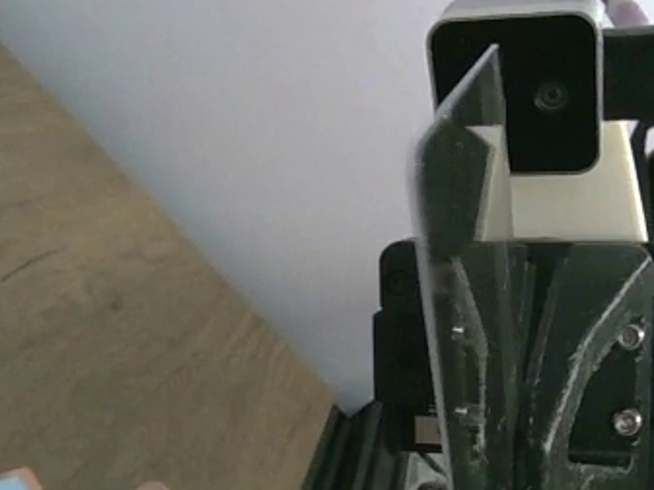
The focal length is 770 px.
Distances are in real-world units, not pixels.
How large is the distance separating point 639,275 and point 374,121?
574 millimetres

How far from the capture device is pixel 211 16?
734 millimetres

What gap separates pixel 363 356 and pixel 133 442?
0.332 metres

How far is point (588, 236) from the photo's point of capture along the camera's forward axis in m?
0.203

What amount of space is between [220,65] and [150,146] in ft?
0.347

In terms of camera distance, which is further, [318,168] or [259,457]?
[318,168]

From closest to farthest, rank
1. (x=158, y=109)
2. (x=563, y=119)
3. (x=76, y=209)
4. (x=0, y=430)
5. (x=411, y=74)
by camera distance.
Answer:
(x=563, y=119) → (x=0, y=430) → (x=76, y=209) → (x=411, y=74) → (x=158, y=109)

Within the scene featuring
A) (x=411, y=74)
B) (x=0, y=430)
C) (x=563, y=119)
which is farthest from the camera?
(x=411, y=74)

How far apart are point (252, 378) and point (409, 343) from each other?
446 millimetres

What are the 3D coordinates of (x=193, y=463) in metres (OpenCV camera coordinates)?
(-0.087, 0.146, 0.524)

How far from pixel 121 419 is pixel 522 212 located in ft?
1.203

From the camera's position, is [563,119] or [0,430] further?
[0,430]

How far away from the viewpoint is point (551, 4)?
18.1 cm

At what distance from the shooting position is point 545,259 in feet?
0.609

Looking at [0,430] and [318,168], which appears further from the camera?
[318,168]

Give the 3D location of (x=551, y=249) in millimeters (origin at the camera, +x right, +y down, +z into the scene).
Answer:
(57, 1, 187)

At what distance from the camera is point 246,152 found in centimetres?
75.7

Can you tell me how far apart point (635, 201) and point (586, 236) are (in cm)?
1.6

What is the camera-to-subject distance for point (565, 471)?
13.2 centimetres

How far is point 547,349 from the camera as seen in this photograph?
0.146 metres

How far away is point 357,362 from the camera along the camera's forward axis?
788mm

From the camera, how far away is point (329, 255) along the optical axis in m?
0.766

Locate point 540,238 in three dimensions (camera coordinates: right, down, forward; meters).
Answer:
(0.058, -0.002, 0.203)
